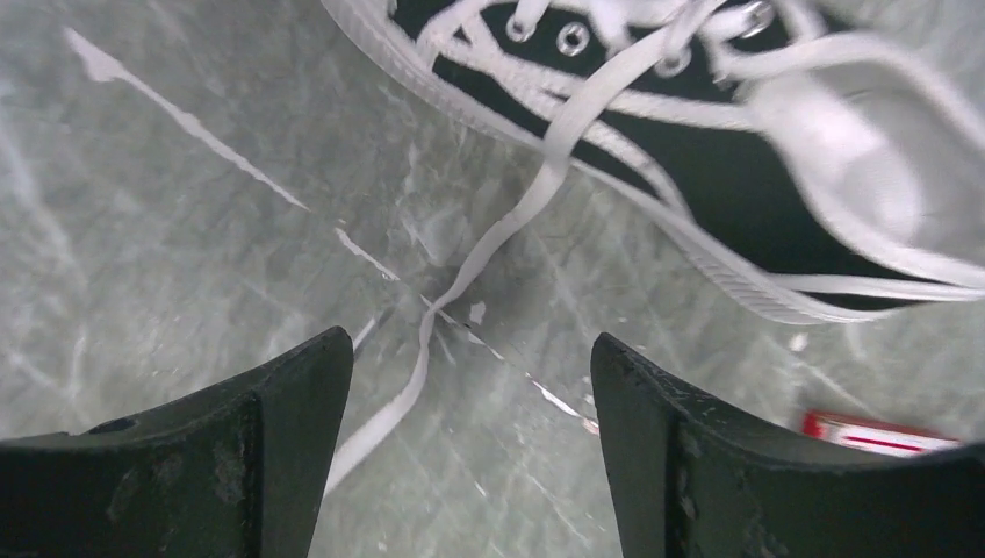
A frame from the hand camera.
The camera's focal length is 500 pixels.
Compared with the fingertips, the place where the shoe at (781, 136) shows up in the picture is higher.
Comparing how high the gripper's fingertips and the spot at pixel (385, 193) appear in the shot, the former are lower.
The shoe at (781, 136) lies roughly 104 millimetres from the fingertips.
